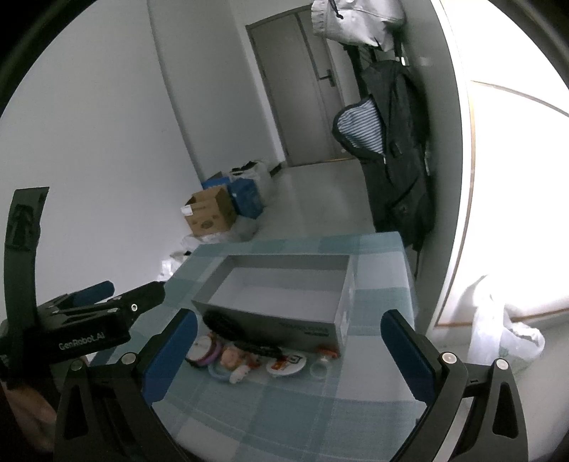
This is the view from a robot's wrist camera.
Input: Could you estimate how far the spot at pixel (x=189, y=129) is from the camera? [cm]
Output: Looking through the camera, the spot at pixel (x=189, y=129) is about 126.0 centimeters away.
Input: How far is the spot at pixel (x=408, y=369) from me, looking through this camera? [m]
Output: The camera is separated from the spot at pixel (x=408, y=369) by 0.069 meters.
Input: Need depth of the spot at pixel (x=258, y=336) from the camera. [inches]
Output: The spot at pixel (x=258, y=336) appears at a camera distance of 9.6 inches.
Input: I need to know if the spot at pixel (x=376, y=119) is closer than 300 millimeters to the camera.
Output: no
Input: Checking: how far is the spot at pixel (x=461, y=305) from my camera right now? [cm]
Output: From where the picture was taken, the spot at pixel (x=461, y=305) is about 39.4 centimeters away.
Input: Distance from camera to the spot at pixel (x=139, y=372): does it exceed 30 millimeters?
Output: yes
